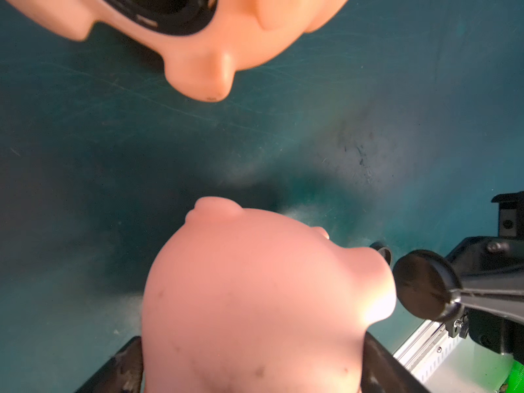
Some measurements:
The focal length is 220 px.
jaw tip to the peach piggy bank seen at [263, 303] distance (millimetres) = 32
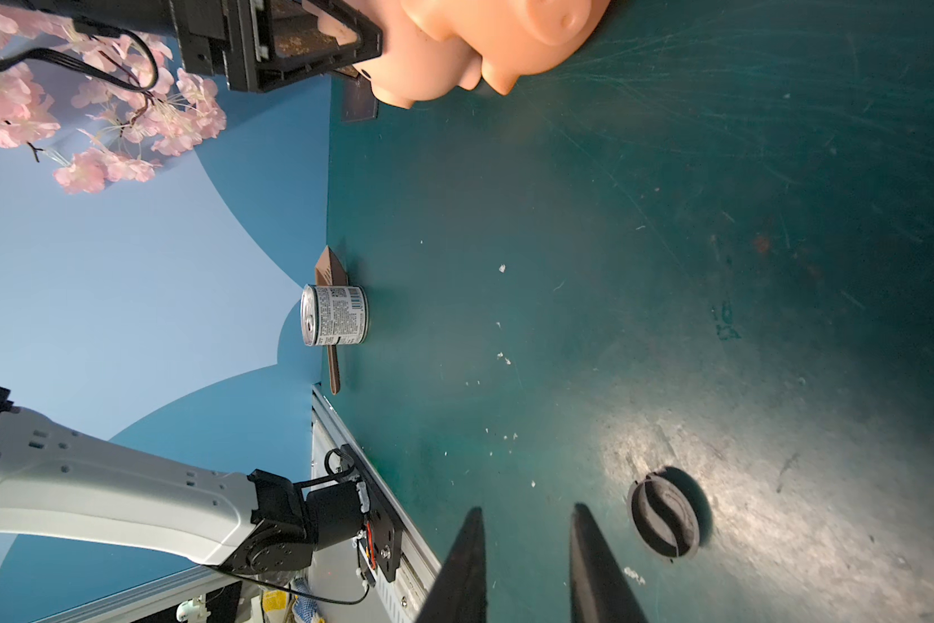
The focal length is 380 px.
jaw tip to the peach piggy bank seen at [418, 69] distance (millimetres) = 282
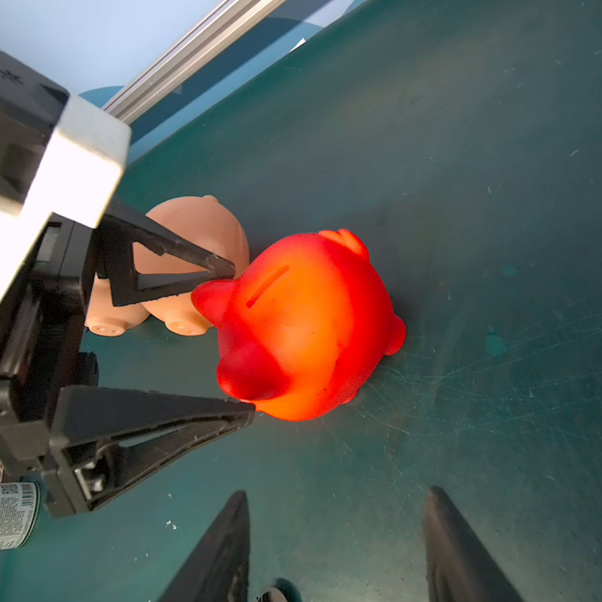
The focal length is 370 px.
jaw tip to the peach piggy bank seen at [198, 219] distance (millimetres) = 281
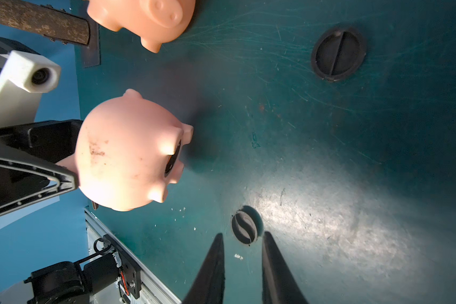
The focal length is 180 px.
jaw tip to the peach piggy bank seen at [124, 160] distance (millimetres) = 128
